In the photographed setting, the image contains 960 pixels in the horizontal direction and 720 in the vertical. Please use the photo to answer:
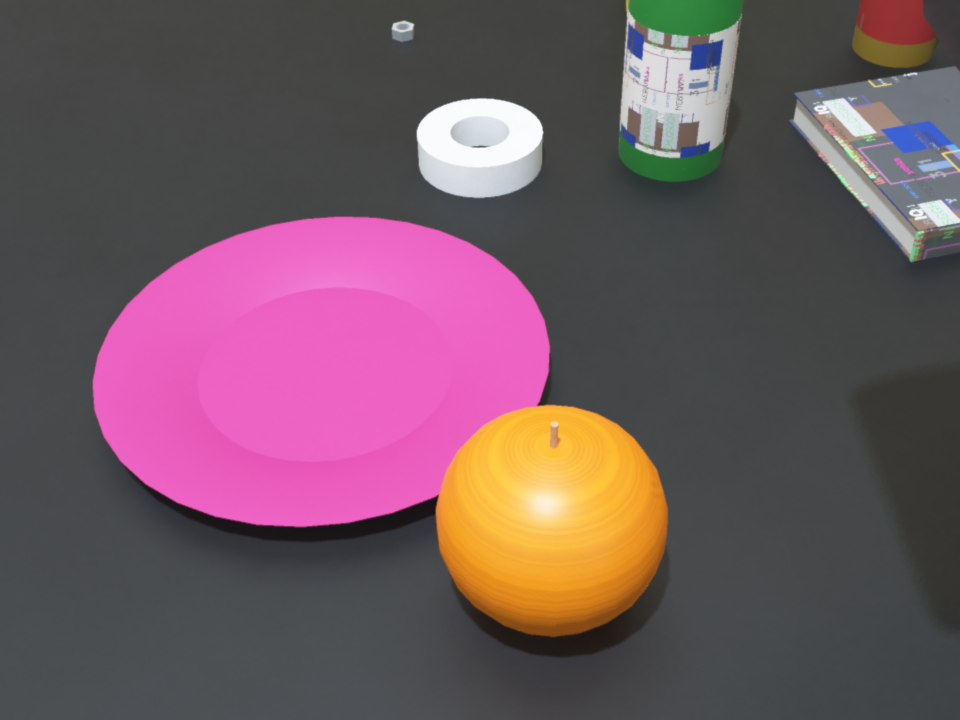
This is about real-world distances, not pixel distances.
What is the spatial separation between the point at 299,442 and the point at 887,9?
44.1cm

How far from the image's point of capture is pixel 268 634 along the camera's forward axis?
442 millimetres

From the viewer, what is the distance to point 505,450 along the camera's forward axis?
0.41 metres

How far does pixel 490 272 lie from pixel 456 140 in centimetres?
12.4

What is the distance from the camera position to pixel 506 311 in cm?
55.3

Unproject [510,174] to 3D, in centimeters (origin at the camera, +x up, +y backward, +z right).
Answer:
(9.6, -63.5, 1.6)

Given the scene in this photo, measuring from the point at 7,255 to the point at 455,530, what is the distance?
323mm

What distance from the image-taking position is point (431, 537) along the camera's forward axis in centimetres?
47.4

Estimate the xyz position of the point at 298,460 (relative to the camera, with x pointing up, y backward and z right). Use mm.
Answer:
(-41, -499, -74)

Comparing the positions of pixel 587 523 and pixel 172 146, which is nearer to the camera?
pixel 587 523

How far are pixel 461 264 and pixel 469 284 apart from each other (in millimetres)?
14

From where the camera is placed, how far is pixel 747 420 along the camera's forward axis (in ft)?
1.70

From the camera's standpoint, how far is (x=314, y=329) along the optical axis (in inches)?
21.99

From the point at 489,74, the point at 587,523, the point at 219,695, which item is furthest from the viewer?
the point at 489,74

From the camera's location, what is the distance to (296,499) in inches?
18.62

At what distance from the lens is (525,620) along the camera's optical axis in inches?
16.00
